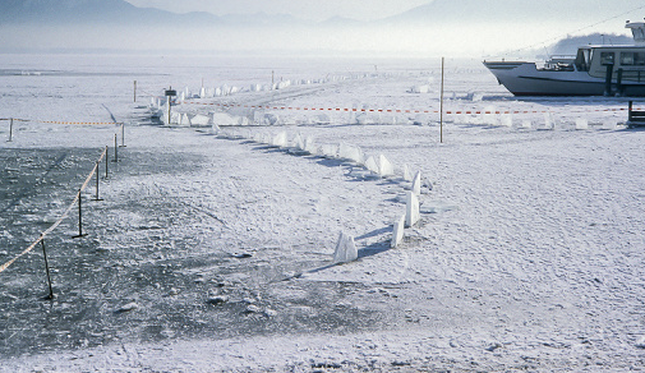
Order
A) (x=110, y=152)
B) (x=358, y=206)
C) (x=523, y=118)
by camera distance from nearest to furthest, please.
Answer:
(x=358, y=206) < (x=110, y=152) < (x=523, y=118)

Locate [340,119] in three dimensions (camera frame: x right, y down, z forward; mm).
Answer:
(794, -2934, 27273)

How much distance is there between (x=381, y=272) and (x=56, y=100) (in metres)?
33.0

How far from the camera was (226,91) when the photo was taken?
45037mm

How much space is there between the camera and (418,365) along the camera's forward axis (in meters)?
5.64

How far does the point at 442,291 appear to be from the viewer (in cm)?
732

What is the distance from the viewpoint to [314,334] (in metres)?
6.33

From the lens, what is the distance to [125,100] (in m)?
37.6

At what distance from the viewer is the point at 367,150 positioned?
61.1 feet

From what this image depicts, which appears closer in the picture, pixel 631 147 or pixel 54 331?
pixel 54 331

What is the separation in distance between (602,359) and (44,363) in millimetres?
5053

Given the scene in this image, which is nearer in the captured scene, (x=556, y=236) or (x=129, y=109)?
(x=556, y=236)

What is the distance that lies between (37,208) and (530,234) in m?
8.55

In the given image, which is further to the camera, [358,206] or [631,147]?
[631,147]

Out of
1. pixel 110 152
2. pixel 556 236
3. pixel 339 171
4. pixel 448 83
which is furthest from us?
pixel 448 83

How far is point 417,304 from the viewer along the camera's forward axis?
6.99 metres

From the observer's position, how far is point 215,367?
573cm

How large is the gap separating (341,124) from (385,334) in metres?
19.7

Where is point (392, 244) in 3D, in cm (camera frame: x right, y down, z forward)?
(102, 84, 902)

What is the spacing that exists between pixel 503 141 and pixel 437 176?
23.3ft

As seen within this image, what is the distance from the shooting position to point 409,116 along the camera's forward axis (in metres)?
27.8

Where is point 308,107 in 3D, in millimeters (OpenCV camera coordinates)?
(-718, -4120, 32795)

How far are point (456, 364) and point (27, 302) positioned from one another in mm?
4812
